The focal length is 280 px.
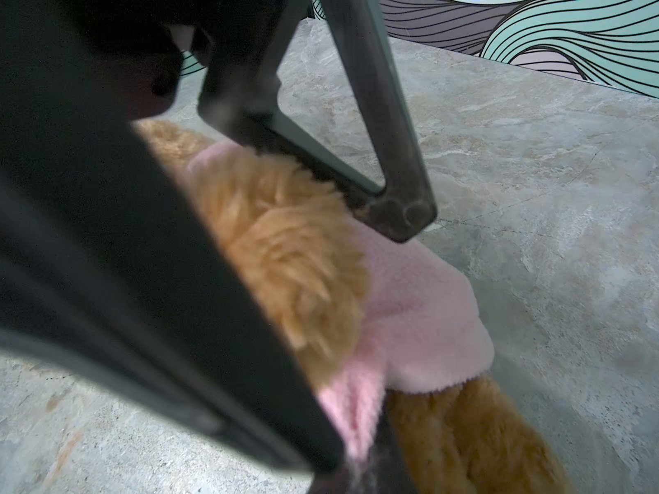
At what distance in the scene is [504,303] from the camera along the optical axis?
19.6 cm

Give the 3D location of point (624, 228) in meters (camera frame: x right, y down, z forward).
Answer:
(0.247, -0.014, 0.207)

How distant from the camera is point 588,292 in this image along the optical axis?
0.19 m

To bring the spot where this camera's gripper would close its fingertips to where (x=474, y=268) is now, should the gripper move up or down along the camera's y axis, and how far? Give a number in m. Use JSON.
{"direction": "up", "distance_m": 0.033}

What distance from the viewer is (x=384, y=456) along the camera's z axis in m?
0.07

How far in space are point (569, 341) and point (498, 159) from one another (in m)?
0.18

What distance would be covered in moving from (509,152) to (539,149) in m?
0.03

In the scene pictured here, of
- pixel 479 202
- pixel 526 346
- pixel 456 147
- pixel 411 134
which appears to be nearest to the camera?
pixel 411 134

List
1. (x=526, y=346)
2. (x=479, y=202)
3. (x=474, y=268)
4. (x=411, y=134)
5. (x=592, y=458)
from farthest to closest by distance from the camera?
1. (x=479, y=202)
2. (x=474, y=268)
3. (x=526, y=346)
4. (x=592, y=458)
5. (x=411, y=134)

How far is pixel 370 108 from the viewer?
62 millimetres

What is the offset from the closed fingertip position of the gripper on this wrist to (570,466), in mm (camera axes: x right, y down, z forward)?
(122, 64, 46)

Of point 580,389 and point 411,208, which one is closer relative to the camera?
point 411,208

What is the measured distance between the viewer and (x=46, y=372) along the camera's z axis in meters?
0.24

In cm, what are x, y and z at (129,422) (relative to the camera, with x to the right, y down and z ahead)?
(-13.7, 11.4, 21.1)

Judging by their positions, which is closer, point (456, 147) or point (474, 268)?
point (474, 268)

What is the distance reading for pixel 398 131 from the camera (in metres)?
0.06

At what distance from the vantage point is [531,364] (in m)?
0.17

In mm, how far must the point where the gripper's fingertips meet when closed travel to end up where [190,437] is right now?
158

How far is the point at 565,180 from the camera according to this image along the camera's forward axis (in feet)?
0.81

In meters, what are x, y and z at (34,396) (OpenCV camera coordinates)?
(-0.221, 0.105, 0.239)

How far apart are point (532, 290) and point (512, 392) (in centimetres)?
7.4

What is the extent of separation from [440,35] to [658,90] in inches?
12.68

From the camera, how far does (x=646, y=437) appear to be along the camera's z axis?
5.44 inches

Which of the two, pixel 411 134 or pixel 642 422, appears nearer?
pixel 411 134

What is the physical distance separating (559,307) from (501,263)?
0.05 metres

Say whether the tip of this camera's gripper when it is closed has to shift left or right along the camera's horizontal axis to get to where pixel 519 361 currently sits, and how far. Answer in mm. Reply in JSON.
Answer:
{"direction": "right", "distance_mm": 117}

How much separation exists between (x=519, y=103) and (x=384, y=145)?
376 mm
